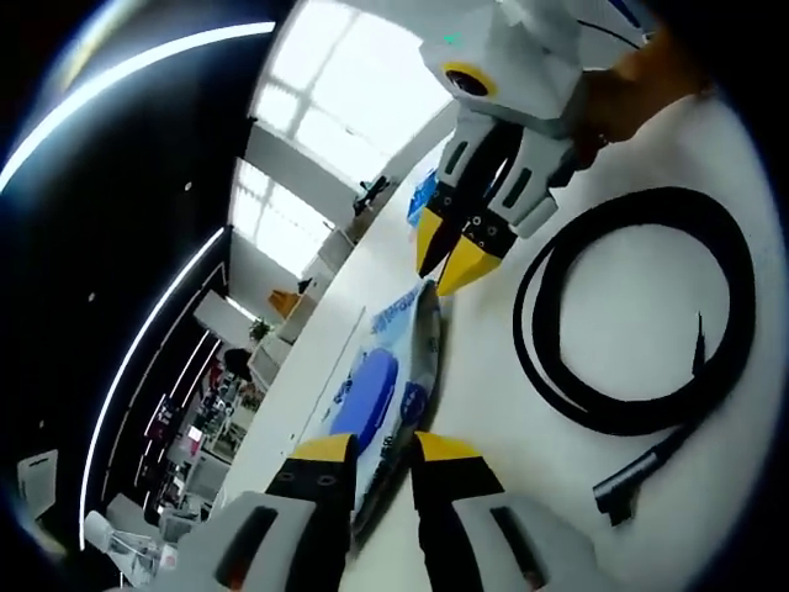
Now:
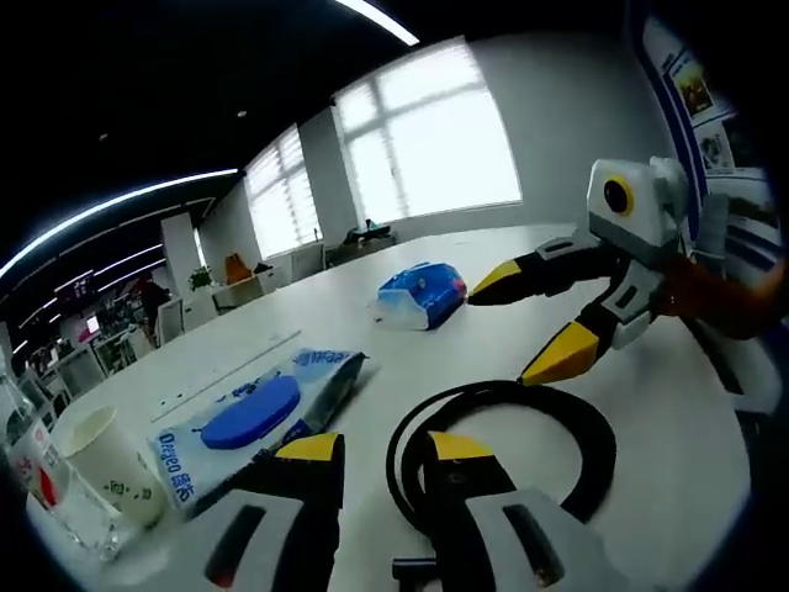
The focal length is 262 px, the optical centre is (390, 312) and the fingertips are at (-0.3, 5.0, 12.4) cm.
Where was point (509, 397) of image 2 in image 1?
[603, 225]
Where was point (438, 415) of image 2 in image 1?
[545, 284]
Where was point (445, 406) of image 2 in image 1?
[546, 272]
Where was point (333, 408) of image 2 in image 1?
[435, 349]
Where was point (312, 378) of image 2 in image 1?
[397, 335]
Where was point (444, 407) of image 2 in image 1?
[546, 273]
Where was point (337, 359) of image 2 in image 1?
[410, 302]
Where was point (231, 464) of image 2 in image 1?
[364, 472]
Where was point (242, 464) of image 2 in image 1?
[374, 465]
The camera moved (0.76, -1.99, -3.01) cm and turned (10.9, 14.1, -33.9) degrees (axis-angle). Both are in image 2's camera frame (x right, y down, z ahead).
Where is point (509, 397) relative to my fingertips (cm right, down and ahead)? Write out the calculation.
In image 1: (603, 225)
Lens distortion: too large to triangulate
Estimated depth ≈ 17.4 cm
Right of the camera ≈ 8.9 cm
Down from the camera ≈ 6.3 cm
Offset = (right, down, depth) - fingertips = (8.9, 6.3, 17.4) - (-0.3, 5.0, 12.4) = (9.2, 1.3, 5.0) cm
Is that point where the fingertips would close? no
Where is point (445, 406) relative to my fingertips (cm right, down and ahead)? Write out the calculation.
In image 1: (546, 272)
Lens distortion: large, but it mostly cancels out here
Corrected for the turn = (546, 272) rotated by (-10.9, -14.1, 33.9) degrees = (456, 389)
Shift in y = 389 - 406 = -17 px
Pixels from centre = 389 - 312 = 77 px
Depth = (focal length * move down - pixels from centre * move ahead) / shift = (262 * (-1.99) - 77 * (-3.01)) / (-17) = (-521.38 - (-231.77)) / (-17) = -289.61 / (-17) = 17.0 cm
Right of the camera ≈ 3.8 cm
Down from the camera ≈ 6.5 cm
Offset = (right, down, depth) - fingertips = (3.8, 6.5, 17.0) - (-0.3, 5.0, 12.4) = (4.1, 1.5, 4.6) cm
Is that point where the fingertips would close? no
